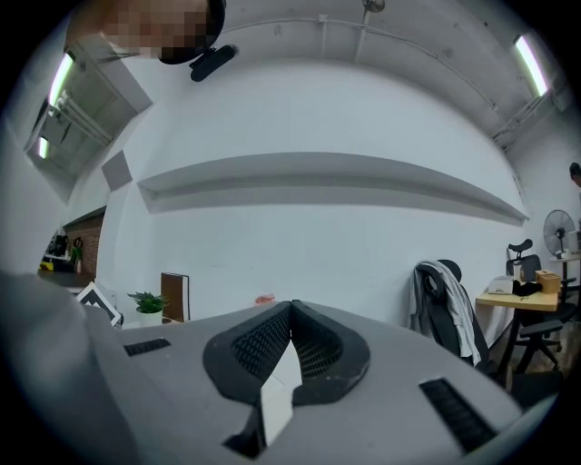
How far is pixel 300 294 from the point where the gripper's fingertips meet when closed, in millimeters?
465

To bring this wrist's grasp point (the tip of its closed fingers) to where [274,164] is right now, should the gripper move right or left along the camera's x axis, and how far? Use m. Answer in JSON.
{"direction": "left", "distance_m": 0.065}

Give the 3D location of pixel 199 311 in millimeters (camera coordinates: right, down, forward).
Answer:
(-436, 376, 526)

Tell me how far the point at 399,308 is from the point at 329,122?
0.912 m

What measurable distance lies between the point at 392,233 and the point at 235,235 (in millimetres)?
721

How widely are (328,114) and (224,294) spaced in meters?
0.967

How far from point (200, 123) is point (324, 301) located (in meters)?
1.125

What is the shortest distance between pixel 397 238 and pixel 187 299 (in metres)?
1.035

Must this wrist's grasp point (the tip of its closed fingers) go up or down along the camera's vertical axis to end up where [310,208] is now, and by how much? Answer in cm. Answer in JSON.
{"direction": "up", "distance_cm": 16.1}

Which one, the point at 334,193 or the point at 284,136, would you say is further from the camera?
the point at 334,193

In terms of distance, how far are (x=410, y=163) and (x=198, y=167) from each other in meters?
0.965

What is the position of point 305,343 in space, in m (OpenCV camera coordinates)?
(0.010, 0.082, 0.085)

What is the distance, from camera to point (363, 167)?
53.7 centimetres

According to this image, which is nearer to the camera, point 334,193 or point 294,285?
point 294,285

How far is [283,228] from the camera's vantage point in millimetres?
585

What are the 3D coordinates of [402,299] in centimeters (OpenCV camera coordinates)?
(50.8, 30.4, 49.0)

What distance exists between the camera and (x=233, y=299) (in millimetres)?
533

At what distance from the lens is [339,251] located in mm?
553

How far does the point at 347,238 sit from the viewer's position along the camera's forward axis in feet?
1.844

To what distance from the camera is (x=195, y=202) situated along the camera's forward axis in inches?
25.06

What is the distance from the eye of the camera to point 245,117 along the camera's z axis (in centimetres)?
55.6

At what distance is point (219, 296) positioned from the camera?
538 millimetres

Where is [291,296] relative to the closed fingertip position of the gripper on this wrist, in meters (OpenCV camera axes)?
(0.009, 0.205, 0.419)

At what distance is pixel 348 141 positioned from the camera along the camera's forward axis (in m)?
0.488
